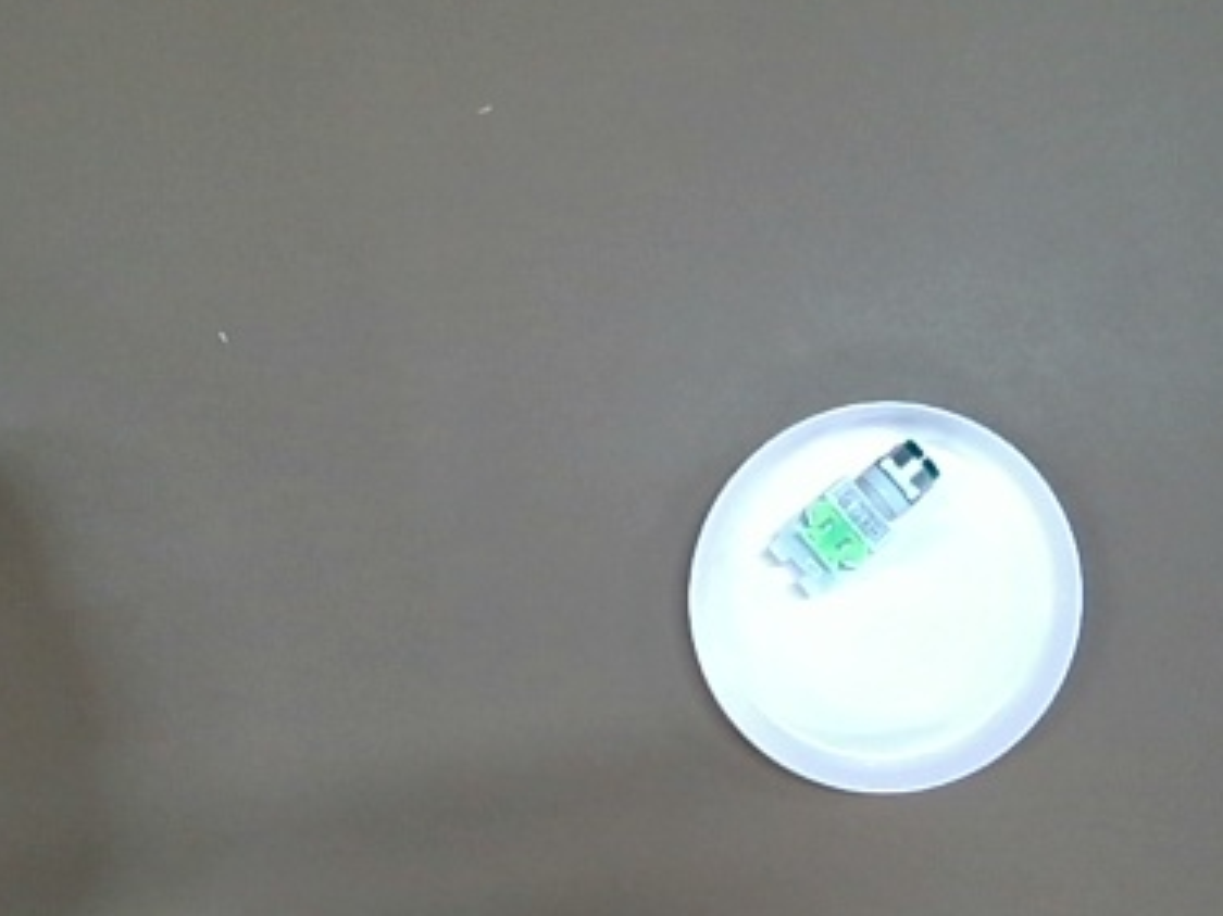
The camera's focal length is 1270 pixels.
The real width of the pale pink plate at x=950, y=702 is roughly 18.5 cm.
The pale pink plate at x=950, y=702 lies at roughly 61.0 cm from the camera.
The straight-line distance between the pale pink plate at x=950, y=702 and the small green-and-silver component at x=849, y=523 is 10.4 cm.
